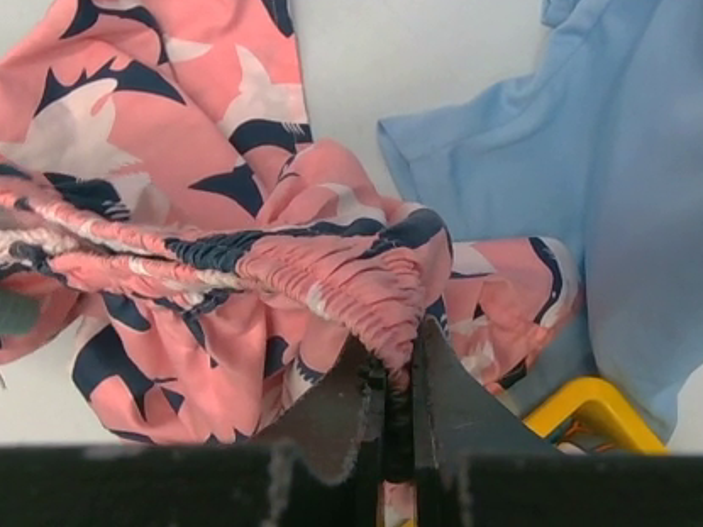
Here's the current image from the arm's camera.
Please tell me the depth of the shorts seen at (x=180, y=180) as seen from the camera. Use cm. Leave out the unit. 40.0
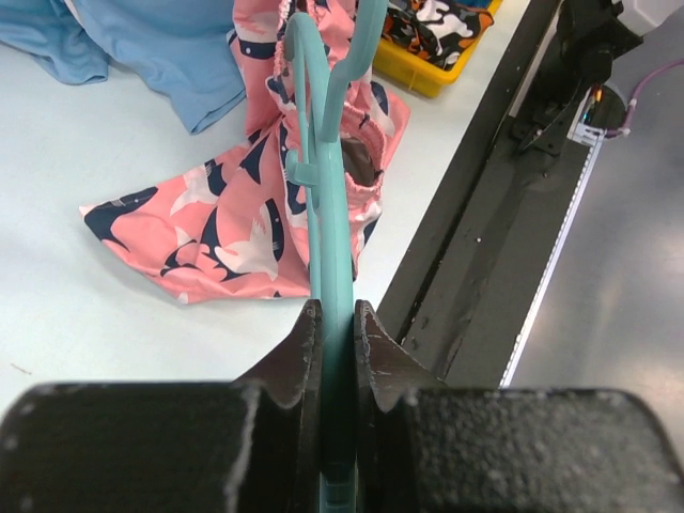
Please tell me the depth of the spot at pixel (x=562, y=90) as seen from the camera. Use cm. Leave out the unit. 52.8
